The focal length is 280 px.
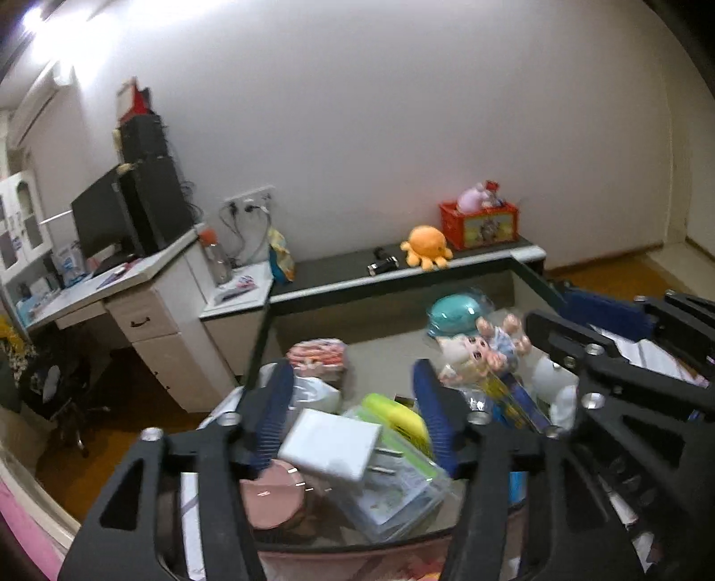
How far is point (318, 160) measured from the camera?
3.528 ft

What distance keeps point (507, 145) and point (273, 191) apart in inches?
45.37

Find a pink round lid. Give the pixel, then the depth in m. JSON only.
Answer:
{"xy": [271, 498], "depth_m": 0.112}

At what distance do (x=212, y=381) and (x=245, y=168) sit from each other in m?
0.915

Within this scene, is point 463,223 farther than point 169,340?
Yes

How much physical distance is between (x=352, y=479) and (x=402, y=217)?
1.224 meters

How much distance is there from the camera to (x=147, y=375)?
4.487 ft

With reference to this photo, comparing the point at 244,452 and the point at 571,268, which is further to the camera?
the point at 571,268

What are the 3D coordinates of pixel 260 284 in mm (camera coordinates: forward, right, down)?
(1078, -366, -41)

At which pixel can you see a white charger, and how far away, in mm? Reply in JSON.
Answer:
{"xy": [333, 447], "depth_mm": 134}

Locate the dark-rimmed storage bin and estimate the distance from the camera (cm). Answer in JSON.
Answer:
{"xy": [532, 273], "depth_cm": 23.1}

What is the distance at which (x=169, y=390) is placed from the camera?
994mm

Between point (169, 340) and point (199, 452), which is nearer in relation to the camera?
point (199, 452)

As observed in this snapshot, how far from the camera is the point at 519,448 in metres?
0.060

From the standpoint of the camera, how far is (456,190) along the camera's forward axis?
1.172 m

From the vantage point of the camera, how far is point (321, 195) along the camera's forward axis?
3.788ft

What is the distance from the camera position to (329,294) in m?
0.280

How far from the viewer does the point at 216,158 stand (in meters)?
1.019

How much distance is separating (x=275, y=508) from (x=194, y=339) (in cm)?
98.7

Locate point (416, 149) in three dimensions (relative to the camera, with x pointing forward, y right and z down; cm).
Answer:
(106.9, 28.9, -63.8)

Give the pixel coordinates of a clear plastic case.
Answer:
(402, 492)
